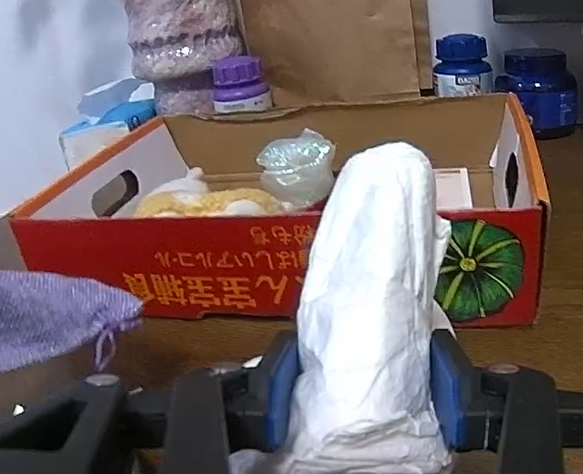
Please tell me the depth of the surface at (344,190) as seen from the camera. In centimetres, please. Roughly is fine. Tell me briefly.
About 15 cm.
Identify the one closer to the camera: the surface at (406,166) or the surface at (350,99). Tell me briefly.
The nearer one is the surface at (406,166).
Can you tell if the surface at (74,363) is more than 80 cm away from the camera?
no
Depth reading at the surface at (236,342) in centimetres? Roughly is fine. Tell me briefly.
The camera is 31 cm from the surface at (236,342).
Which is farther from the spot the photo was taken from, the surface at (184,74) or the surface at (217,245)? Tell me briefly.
The surface at (184,74) is more distant.
